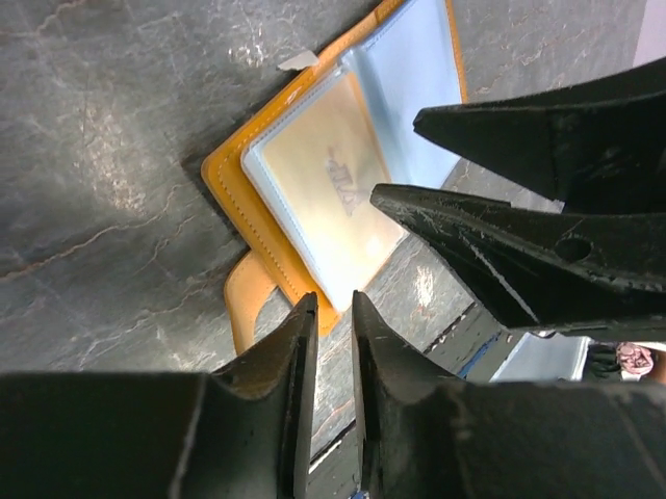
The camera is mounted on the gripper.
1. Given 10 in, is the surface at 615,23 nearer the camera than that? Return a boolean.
False
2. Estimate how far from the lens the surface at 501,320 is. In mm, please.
About 165 mm
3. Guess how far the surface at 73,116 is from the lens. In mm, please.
About 104 mm
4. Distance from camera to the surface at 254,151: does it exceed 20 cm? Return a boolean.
False
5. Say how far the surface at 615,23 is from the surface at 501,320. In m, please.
About 0.462 m
